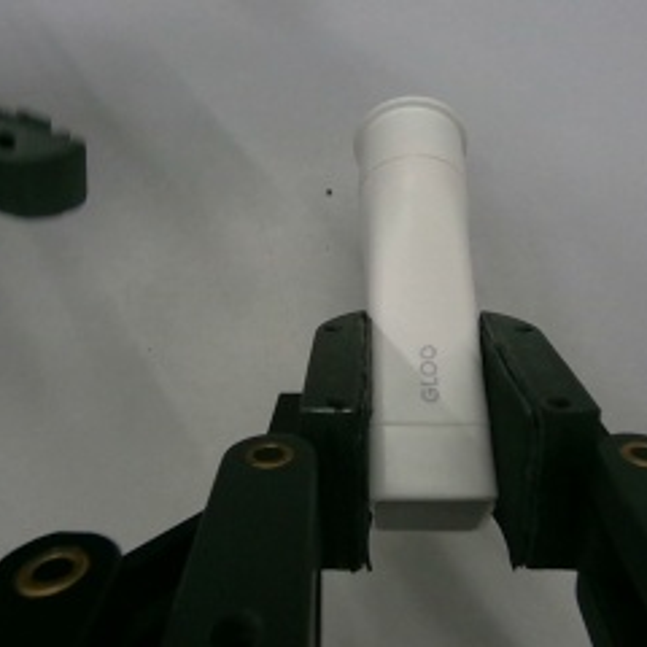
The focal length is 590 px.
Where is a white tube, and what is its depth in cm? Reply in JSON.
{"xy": [432, 456], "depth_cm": 7.4}
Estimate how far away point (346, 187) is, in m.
0.18
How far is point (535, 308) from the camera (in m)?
0.15
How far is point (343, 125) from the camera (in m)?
0.19
